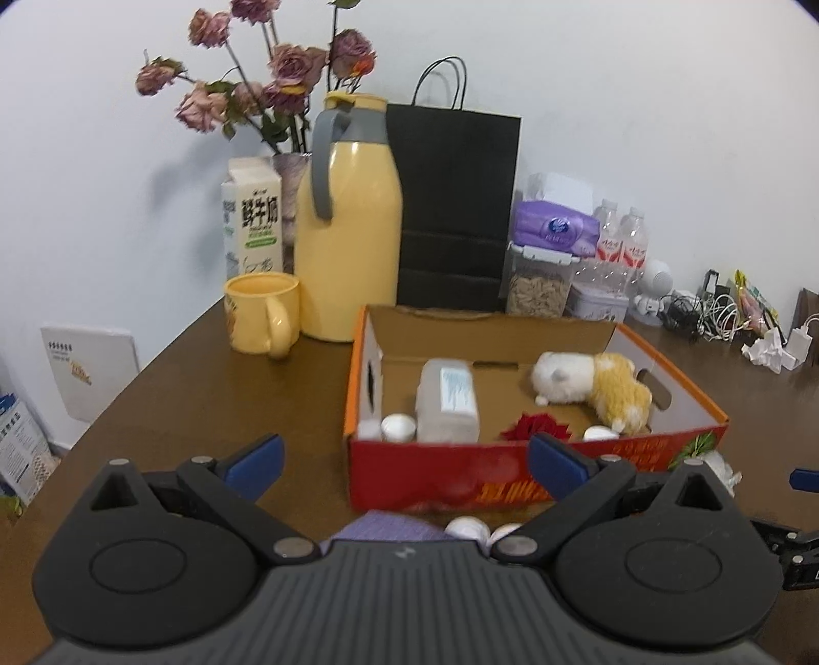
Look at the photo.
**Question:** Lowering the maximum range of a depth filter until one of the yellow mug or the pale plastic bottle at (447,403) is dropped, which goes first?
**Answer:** the yellow mug

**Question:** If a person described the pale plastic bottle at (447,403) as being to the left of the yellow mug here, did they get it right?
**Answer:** no

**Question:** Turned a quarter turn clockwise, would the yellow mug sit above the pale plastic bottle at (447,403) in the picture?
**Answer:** yes

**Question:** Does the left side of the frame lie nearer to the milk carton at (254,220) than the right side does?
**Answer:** yes

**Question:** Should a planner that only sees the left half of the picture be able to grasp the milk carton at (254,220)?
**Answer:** yes

